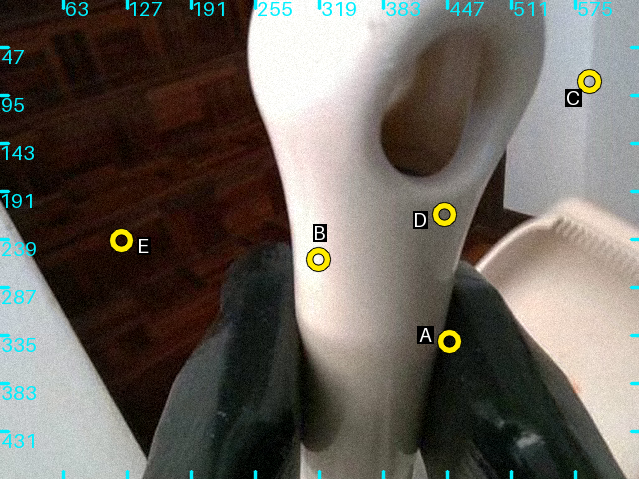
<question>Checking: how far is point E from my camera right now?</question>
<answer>92.3 cm</answer>
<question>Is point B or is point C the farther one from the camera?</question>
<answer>Point C</answer>
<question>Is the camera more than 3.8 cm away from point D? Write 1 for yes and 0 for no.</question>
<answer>1</answer>
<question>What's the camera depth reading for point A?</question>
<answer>6.9 cm</answer>
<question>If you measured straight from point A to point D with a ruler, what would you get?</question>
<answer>1.9 cm</answer>
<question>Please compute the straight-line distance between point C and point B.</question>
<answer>98.7 cm</answer>
